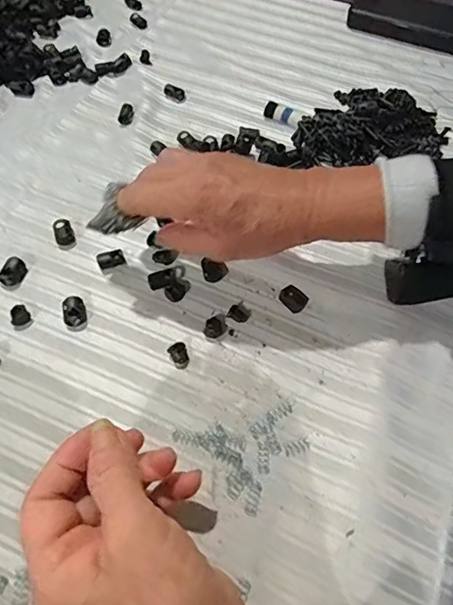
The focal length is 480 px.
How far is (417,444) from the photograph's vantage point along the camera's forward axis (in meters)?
0.305

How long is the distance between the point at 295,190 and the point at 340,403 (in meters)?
0.144

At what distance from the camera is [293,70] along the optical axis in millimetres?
496

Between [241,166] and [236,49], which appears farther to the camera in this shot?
[236,49]

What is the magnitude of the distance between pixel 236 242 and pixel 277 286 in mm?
82

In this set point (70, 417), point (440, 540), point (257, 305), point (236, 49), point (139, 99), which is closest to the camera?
point (440, 540)

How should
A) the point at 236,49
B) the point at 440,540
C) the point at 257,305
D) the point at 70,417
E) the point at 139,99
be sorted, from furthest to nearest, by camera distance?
the point at 236,49 → the point at 139,99 → the point at 257,305 → the point at 70,417 → the point at 440,540

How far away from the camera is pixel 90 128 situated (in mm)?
459

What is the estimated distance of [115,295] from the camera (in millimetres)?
374

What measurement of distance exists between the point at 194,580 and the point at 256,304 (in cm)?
19.1

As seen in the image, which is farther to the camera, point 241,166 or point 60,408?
point 60,408

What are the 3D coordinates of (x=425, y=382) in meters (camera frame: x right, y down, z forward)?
(0.137, 0.054, 0.322)

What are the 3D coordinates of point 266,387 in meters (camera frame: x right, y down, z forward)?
(0.029, 0.056, 0.336)

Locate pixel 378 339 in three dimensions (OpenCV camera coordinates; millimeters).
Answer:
(109, 26, 337)

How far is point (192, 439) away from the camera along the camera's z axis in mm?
322

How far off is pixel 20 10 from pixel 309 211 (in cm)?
46.3

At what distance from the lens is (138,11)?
548mm

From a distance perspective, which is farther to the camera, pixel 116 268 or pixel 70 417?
pixel 116 268

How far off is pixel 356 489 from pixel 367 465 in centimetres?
1.5

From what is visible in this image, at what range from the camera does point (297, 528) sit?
292 millimetres

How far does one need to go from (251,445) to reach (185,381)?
62mm

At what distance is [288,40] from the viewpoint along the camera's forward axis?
523mm

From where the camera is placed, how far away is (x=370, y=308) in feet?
1.136
